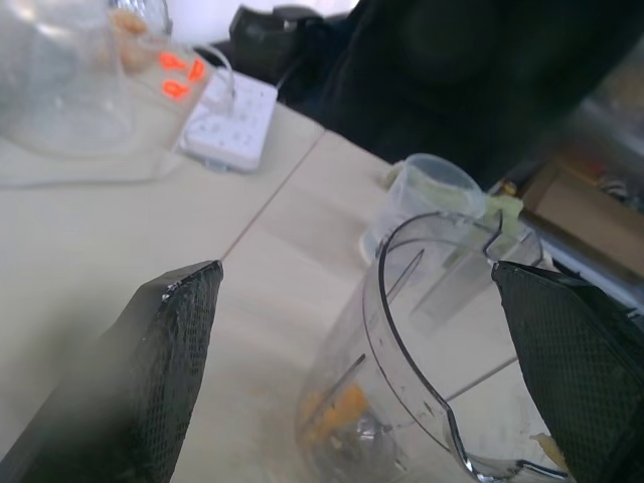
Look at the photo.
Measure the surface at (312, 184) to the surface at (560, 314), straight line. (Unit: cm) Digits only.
40.9
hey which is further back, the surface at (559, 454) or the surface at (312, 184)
surface at (312, 184)
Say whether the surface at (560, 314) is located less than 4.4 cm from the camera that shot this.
no
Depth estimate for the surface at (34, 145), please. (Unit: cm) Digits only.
35.2
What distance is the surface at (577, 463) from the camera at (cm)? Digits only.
6.7
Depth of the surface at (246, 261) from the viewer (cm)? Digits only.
35.8
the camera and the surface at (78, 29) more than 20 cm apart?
yes
